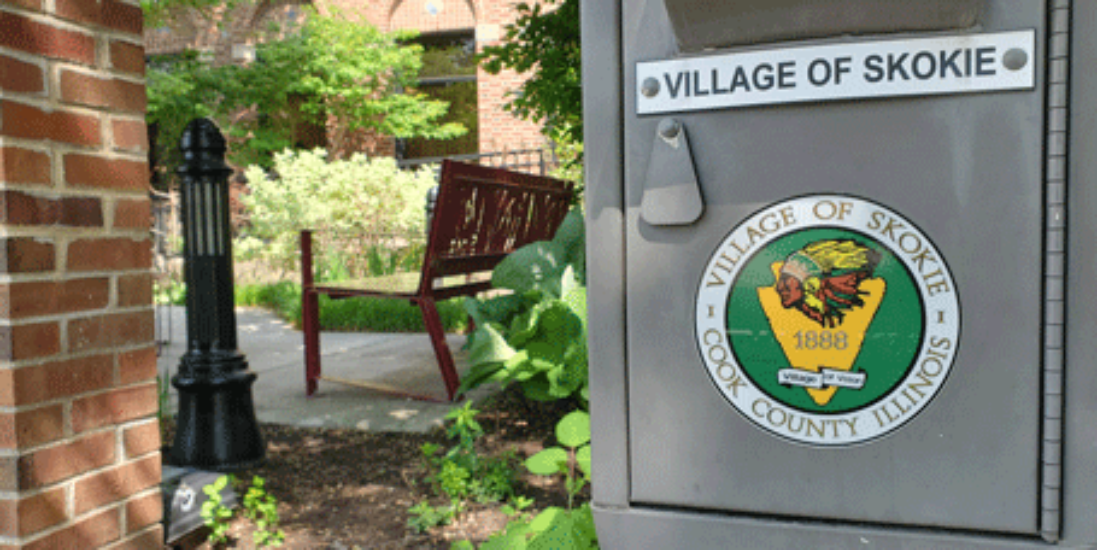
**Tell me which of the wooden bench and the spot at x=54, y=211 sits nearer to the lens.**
the spot at x=54, y=211

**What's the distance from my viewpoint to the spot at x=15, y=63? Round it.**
2.4 metres

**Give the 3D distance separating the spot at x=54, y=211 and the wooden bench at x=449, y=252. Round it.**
1.6 metres

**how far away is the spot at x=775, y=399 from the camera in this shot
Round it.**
2.1 metres

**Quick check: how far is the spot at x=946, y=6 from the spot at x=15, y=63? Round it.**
1.9 metres

